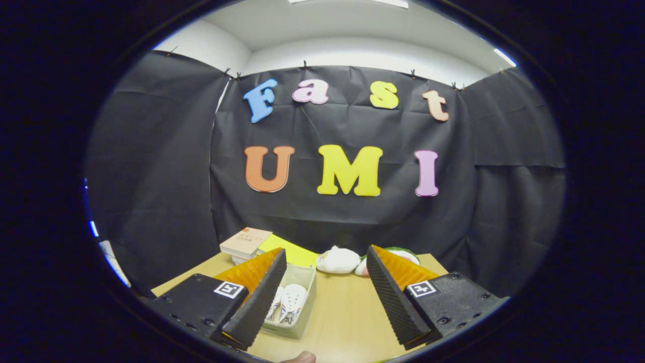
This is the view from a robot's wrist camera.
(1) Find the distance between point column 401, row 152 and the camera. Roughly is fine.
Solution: 849 mm
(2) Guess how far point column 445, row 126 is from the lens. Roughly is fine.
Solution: 779 mm
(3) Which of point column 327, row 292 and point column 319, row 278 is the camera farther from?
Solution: point column 319, row 278
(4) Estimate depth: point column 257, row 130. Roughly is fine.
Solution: 902 mm
